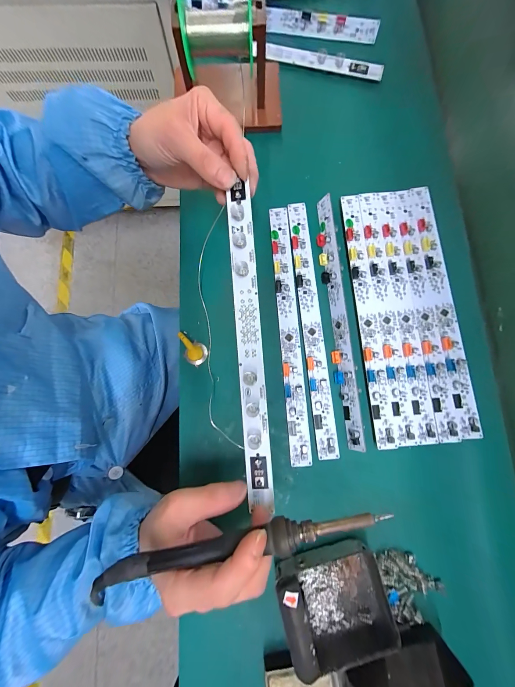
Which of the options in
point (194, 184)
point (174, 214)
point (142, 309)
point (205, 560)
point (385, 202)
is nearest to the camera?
point (205, 560)

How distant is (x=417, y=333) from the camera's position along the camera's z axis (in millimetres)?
283

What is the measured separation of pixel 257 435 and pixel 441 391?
0.204 meters

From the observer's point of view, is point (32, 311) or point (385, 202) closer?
point (32, 311)

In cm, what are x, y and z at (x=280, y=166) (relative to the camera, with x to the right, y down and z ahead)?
(4.6, -35.7, 51.9)

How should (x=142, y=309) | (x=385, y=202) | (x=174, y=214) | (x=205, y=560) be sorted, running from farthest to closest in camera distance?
(x=174, y=214), (x=142, y=309), (x=385, y=202), (x=205, y=560)

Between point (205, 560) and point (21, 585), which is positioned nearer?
point (205, 560)

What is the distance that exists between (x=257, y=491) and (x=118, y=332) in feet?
1.148

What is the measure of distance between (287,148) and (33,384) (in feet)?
1.797

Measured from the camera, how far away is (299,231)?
0.306 metres

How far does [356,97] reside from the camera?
371 millimetres

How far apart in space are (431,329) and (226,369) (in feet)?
0.760

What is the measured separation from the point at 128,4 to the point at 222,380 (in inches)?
29.85

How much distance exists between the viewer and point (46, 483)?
0.325 metres

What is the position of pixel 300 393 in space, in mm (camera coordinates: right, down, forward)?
(45, 53, 272)

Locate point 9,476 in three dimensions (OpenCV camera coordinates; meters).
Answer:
(-0.217, 0.116, 0.225)

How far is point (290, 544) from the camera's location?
174 millimetres

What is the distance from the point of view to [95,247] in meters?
1.088

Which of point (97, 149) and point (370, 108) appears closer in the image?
point (97, 149)

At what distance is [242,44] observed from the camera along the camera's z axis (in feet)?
0.934

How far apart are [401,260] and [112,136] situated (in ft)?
1.032

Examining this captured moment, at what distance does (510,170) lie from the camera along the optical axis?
439 millimetres

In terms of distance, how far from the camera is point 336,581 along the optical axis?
24.8 centimetres
